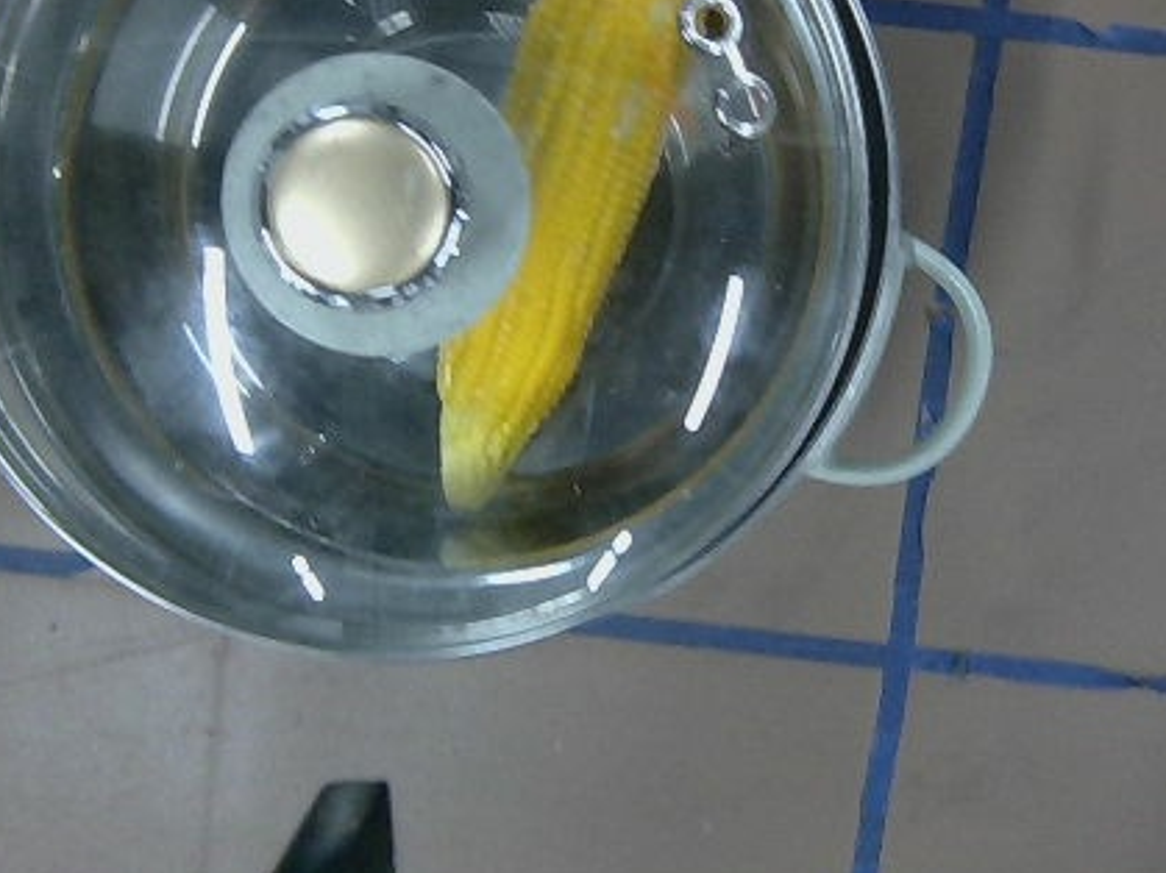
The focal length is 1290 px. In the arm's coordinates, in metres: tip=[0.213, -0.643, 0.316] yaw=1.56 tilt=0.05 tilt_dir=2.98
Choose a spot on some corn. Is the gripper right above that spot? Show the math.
Corn: pixel (566, 221)
Where the gripper would land: (725, 525)
Error right in the picture ≈ -0.044 m
Error up in the picture ≈ 0.083 m
Picture right, in the arm's axes = (cos(yaw), sin(yaw)) = (cos(1.56), sin(1.56)) = (0.011, 1.000)
Picture up, in the arm's axes = (-sin(yaw), cos(yaw)) = (-1.000, 0.011)
Move = error right · picture right + error up · picture up = -0.044 · (0.011, 1.000) + 0.083 · (-1.000, 0.011) = (-0.083, -0.043) m
Goal = tip + move = (0.213, -0.643) + (-0.083, -0.043) = (0.130, -0.686) m
Length of the move = √((-0.083)² + (-0.043)²) = 0.093 m
Lined up (within 0.02 m)? 0.093 ≥ 0.02, so no
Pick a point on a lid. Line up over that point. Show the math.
Lid: pixel (148, 307)
Where the gripper would land: (725, 525)
Error right in the picture ≈ -0.164 m
Error up in the picture ≈ 0.059 m
Picture right, in the arm's axes = (cos(yaw), sin(yaw)) = (cos(1.56), sin(1.56)) = (0.011, 1.000)
Picture up, in the arm's axes = (-sin(yaw), cos(yaw)) = (-1.000, 0.011)
Move = error right · picture right + error up · picture up = -0.164 · (0.011, 1.000) + 0.059 · (-1.000, 0.011) = (-0.061, -0.163) m
Goal = tip + move = (0.213, -0.643) + (-0.061, -0.163) = (0.152, -0.806) m
Length of the move = √((-0.061)² + (-0.163)²) = 0.174 m
Lined up before the move (within 0.02 m)? 0.174 ≥ 0.02, so no
